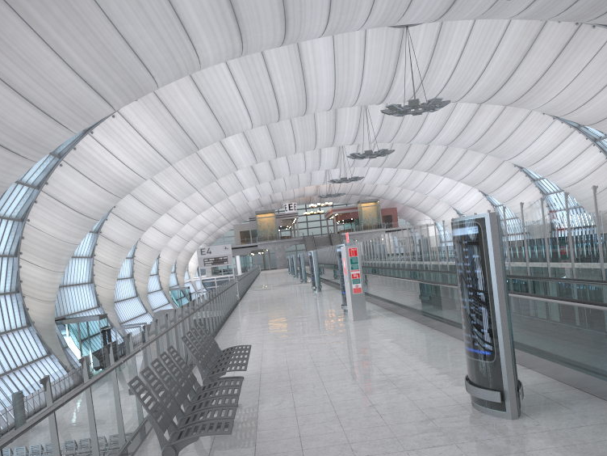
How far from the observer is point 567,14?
111 ft

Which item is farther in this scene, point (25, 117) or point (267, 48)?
point (267, 48)

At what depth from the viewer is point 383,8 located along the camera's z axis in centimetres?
3108

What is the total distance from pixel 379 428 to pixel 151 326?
149 inches

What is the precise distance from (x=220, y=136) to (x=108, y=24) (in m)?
23.2

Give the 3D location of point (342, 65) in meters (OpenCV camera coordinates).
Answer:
(2.42, -9.91, 44.31)

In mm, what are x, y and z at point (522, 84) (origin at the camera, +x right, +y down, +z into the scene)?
(14595, -9529, 47530)

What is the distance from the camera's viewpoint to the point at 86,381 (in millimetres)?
5820

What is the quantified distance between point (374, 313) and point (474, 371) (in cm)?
1176

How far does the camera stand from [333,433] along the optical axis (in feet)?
21.7

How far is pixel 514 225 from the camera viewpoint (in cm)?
1330

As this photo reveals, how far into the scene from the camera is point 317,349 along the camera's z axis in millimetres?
12673

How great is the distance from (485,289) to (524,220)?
673cm

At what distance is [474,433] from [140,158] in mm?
41905

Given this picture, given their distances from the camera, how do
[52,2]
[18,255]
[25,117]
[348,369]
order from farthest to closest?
[18,255] → [25,117] → [52,2] → [348,369]

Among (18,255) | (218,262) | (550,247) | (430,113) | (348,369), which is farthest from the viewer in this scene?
(430,113)

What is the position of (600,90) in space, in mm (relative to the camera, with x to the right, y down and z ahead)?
(19601, -9065, 46821)

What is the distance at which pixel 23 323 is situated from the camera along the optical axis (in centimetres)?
4552

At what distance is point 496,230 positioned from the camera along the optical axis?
6393mm

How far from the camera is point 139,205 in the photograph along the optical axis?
2495 inches

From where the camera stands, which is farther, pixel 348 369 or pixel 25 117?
pixel 25 117

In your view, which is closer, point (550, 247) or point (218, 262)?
point (550, 247)

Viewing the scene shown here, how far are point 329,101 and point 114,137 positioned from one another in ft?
47.3
